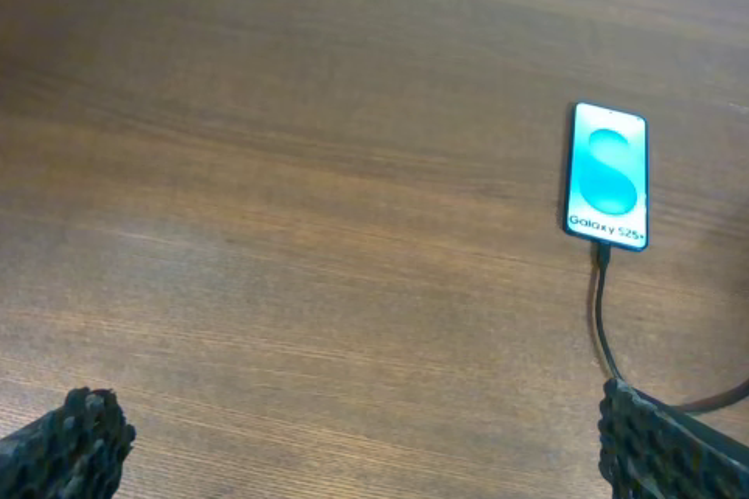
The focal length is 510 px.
How wide does the phone at (606,218) measure?
A. 7.9 centimeters
B. 3.9 centimeters
A.
